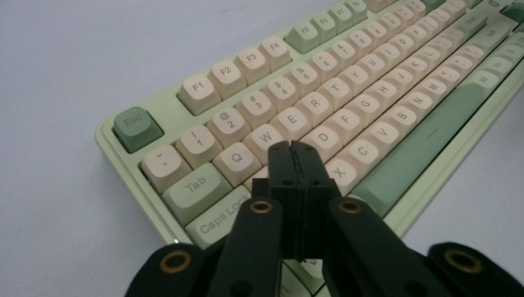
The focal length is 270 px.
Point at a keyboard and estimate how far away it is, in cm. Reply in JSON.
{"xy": [384, 82], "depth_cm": 16.8}
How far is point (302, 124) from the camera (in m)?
0.145
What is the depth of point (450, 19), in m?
0.215
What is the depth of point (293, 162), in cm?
8.4
